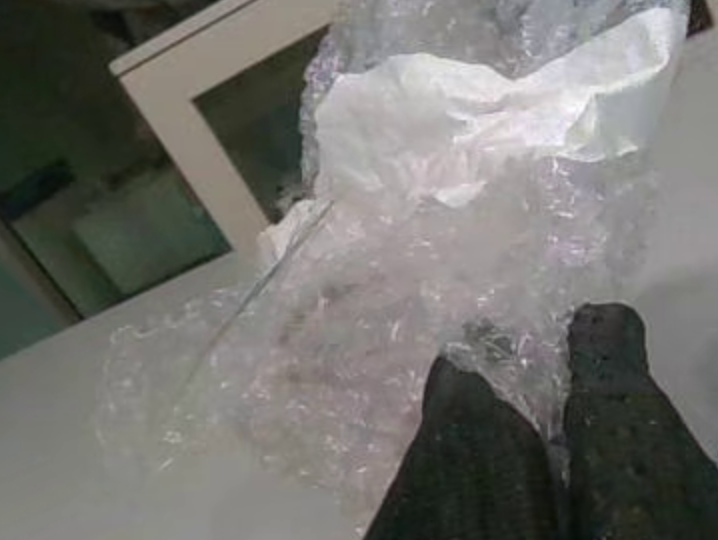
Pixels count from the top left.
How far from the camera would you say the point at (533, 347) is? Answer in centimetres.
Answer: 9.3 centimetres
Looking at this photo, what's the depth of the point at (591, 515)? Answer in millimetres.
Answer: 64 millimetres
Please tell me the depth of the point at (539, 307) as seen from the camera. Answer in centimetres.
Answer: 9.8 centimetres
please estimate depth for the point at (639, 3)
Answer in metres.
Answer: 0.119 metres
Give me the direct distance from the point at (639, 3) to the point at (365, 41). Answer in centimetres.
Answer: 4.5 centimetres
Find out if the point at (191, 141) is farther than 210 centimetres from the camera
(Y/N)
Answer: N
